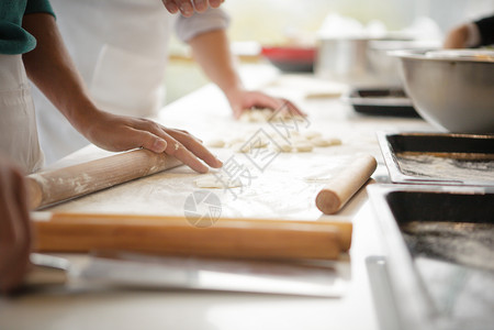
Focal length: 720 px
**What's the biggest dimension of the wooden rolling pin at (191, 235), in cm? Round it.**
~38 cm.

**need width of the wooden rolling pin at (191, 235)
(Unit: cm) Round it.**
~4 cm.

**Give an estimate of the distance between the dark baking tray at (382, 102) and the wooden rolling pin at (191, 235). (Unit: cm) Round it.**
~108 cm.

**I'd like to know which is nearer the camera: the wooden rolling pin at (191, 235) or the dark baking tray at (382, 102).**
The wooden rolling pin.

